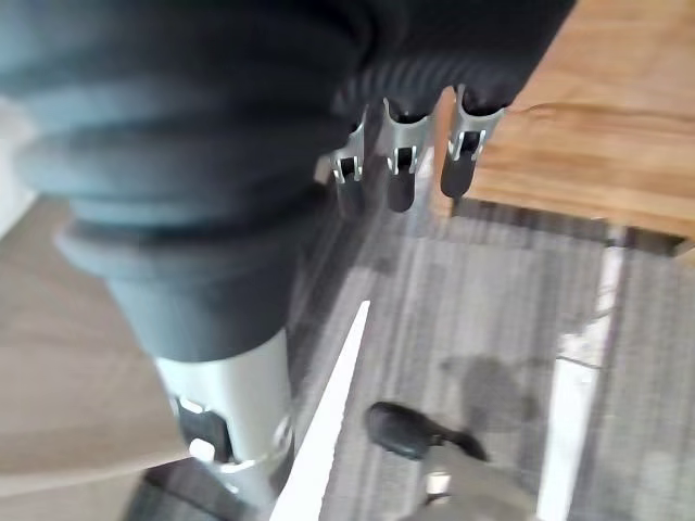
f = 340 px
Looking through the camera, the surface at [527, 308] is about 23.9 inches away.
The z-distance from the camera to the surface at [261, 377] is 3.5 inches.
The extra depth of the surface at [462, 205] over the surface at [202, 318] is 24.2 inches.
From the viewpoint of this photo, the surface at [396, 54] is 2.7 inches away.
